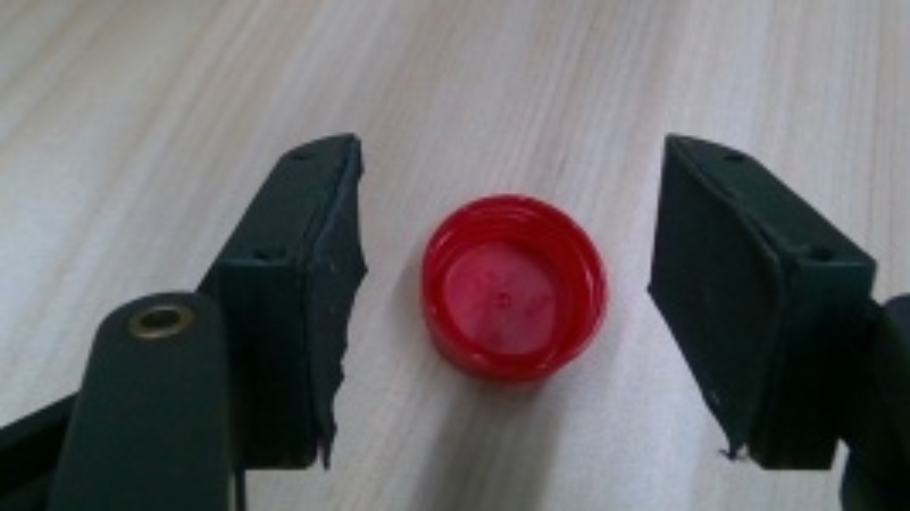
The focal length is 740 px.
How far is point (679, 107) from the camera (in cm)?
16.9
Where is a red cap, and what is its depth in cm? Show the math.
Pixel: (512, 270)
Endpoints: (514, 195), (514, 379)
Size in the image = 379 − 195 = 184 px
Actual size ≈ 3.4 cm
Distance = focal length × actual size / size in the image = 740 × 3.4 / 184 = 13.7 cm
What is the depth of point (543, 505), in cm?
12.4
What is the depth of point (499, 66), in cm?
16.9
